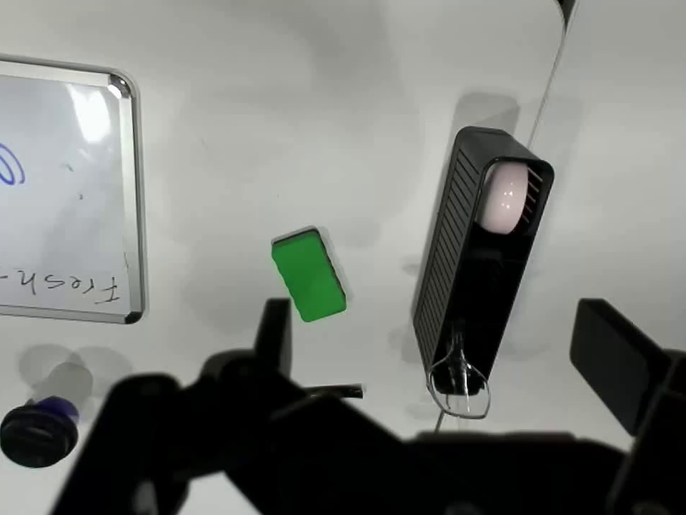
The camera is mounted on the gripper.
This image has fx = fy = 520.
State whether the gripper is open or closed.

The gripper is open.

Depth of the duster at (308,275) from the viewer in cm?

~58.1 centimetres

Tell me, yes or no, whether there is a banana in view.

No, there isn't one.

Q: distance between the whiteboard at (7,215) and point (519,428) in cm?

~68.9 centimetres

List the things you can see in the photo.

Whiteboard, green eraser-like block, black ridged holder with a pale pink rounded object, clear looped object, bottle with a dark top, black gripper, white surface

